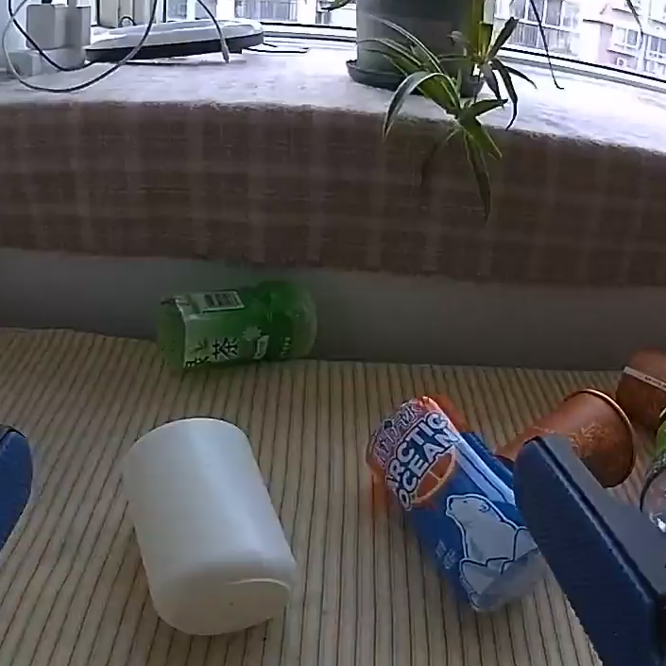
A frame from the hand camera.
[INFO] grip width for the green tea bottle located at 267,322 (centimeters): 6
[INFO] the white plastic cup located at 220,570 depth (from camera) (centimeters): 23
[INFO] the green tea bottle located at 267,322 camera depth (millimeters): 443
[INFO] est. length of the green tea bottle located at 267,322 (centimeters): 12
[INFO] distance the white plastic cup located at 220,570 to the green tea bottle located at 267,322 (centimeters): 24
